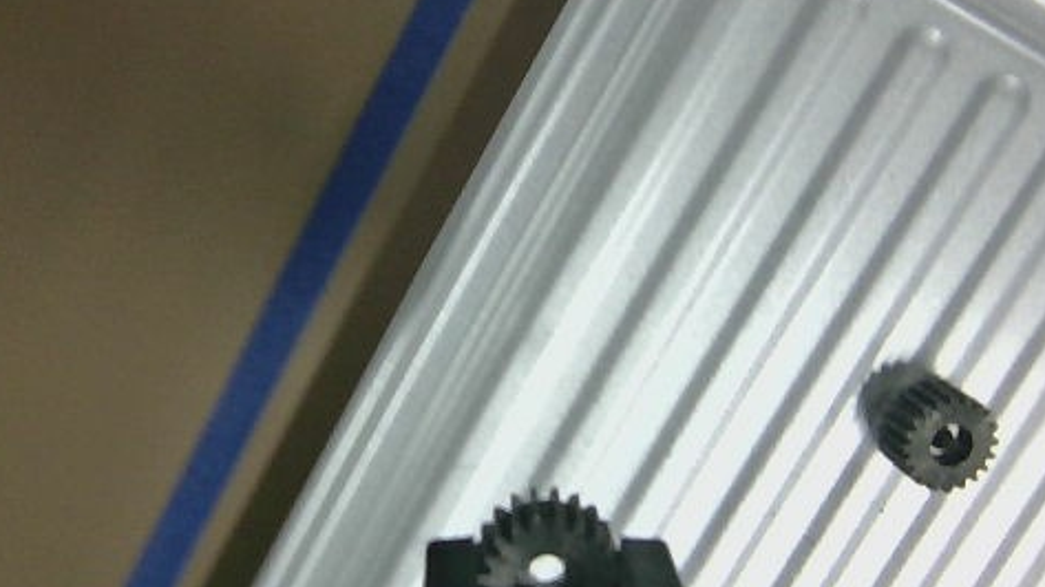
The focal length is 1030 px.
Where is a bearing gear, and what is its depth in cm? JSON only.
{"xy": [546, 583], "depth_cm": 14.9}
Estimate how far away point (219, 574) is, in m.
0.23
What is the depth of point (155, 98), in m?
0.21
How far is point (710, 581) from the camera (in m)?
0.23
